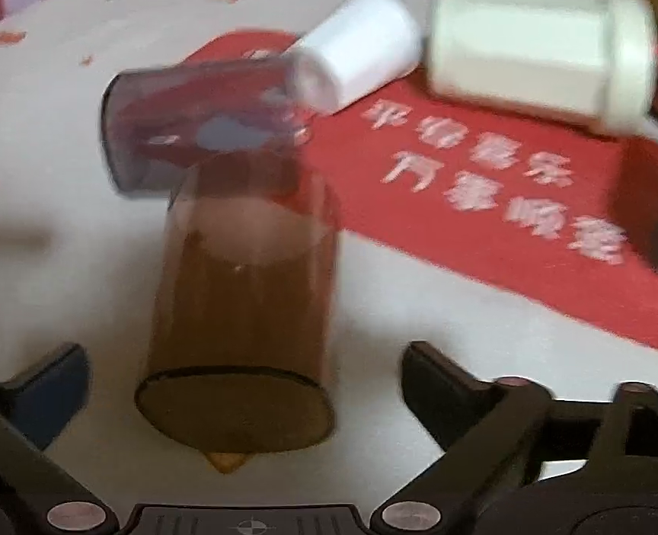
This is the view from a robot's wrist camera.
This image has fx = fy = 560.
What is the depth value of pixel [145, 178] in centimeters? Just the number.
26.5
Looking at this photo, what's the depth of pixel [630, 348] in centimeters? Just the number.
23.4
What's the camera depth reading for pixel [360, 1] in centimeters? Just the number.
32.8
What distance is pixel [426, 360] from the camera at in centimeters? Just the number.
12.5
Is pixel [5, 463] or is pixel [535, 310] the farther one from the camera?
pixel [535, 310]
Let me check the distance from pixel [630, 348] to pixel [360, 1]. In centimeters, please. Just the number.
25.3
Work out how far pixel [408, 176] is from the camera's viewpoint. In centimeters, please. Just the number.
30.7
